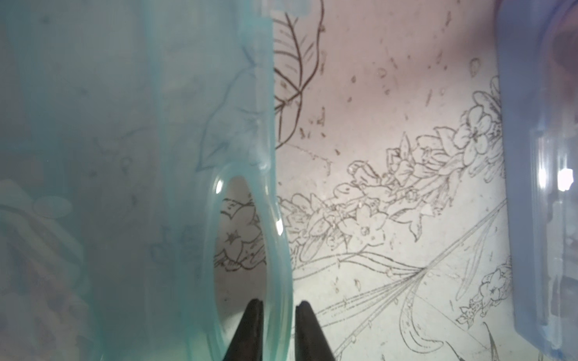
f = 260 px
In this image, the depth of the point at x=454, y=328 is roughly 14.7 cm.
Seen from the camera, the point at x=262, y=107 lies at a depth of 8.4 cm.
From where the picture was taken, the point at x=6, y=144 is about 6.7 cm away.
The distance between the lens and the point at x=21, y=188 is 7.0 cm.
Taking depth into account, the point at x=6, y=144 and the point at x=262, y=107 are 6.9 cm apart.
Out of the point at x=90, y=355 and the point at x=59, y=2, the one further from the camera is the point at x=90, y=355.
